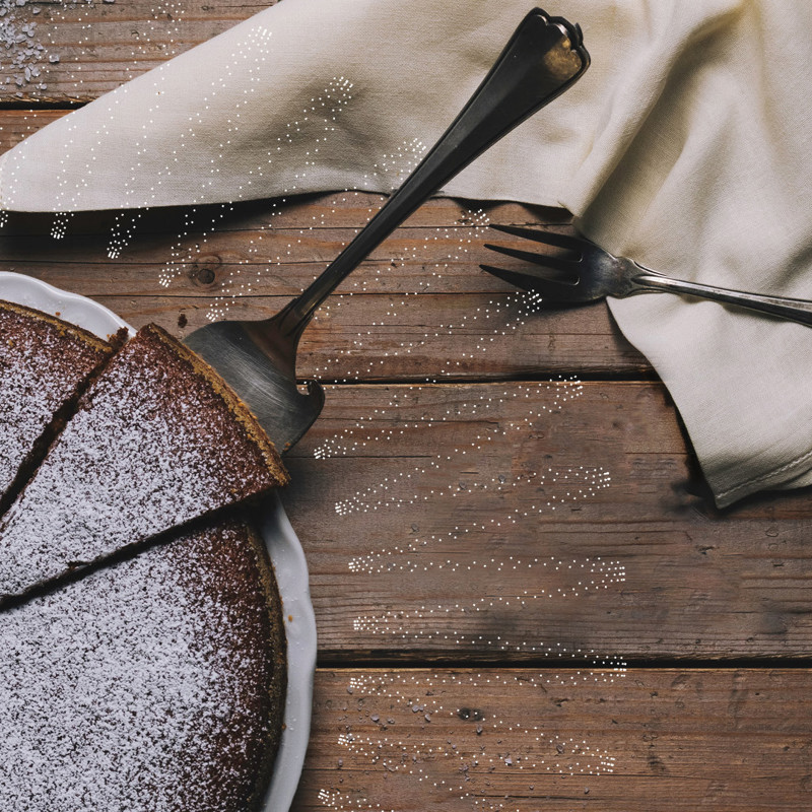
Between the surface at [198, 413] and the fork tine near [533, 283], how far is it in cm? Just the number. -> 14.7
Between the surface at [683, 509] and the surface at [23, 460], how far is it in cm? Just the number. -> 26.3
Camera-to-fork tine near [533, 283] range in cm? Just the number. -> 46.3
how far away is the surface at [198, 413] from the camera in this shot
Answer in cm. Just the number. -> 41.7
Depth of the surface at [761, 65] from the viewer in cm? Just the number. -> 44.9
